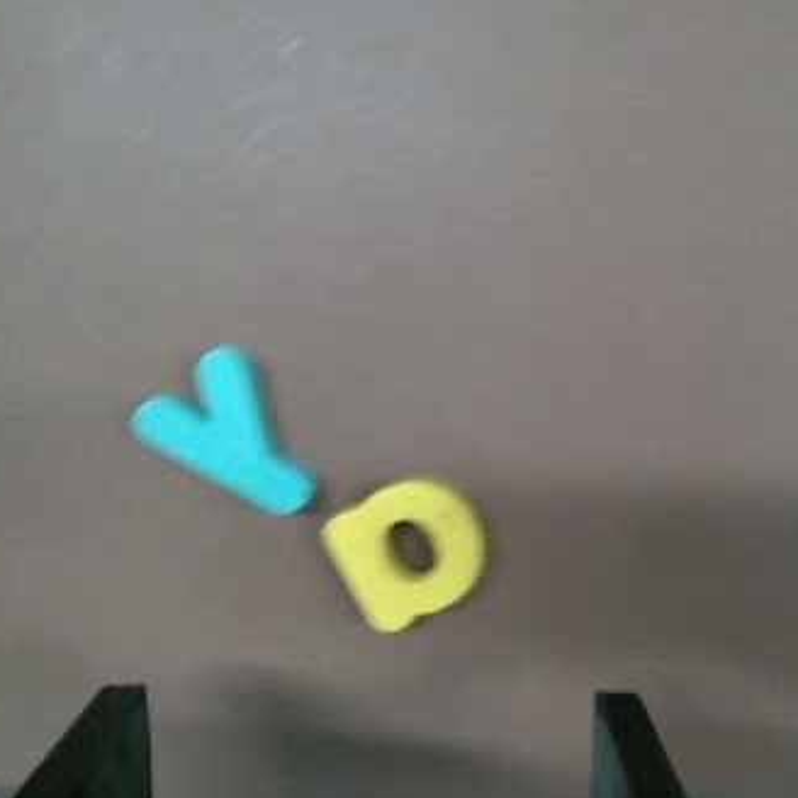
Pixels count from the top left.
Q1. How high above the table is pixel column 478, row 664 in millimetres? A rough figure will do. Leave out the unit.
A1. 0

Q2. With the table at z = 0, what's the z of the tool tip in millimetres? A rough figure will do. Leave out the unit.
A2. 18

